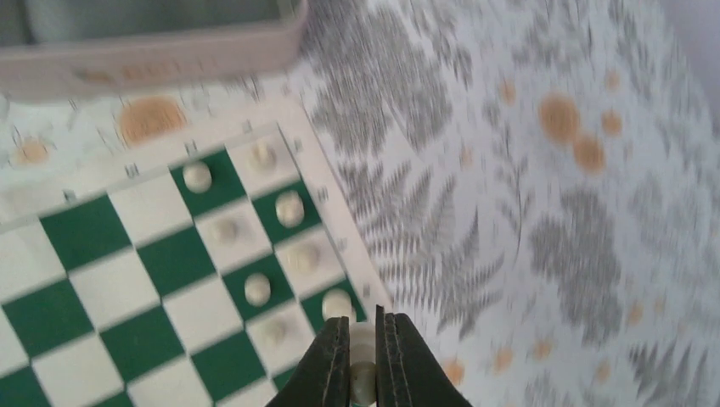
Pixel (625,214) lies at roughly 31.2 centimeters from the camera.
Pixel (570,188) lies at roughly 30.1 centimeters from the camera.
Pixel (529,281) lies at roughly 28.6 centimeters from the camera.
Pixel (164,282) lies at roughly 22.3 centimeters from the camera.
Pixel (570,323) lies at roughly 29.3 centimeters from the camera.
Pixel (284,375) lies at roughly 23.7 centimeters from the camera.
